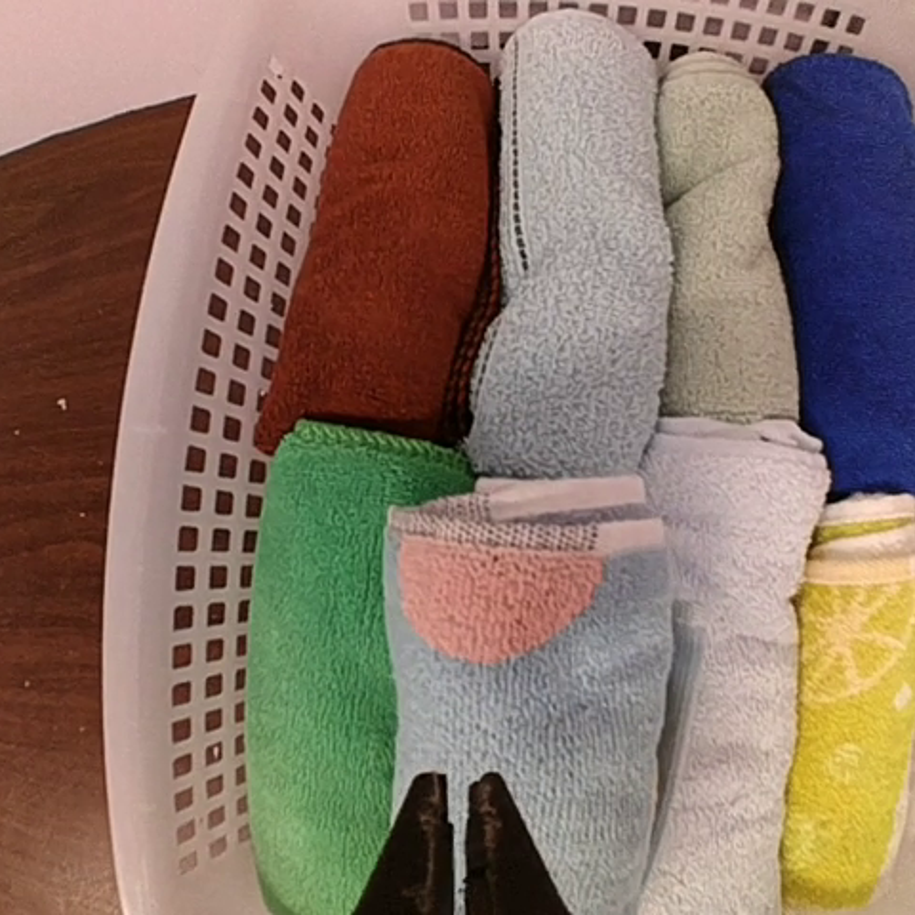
How far past the fingertips, in the pointing direction, is the light blue towel near column 567, row 382 in cm?
roughly 10.1 cm

How far past the fingertips, in the pointing direction, is the white basket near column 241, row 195 in cm?
roughly 12.2 cm

For the next grasp on the white basket, shift left or shift right?
left

left/right distance from the fingertips to the light blue towel near column 567, row 382
(Unit: cm)
3.0 cm to the right

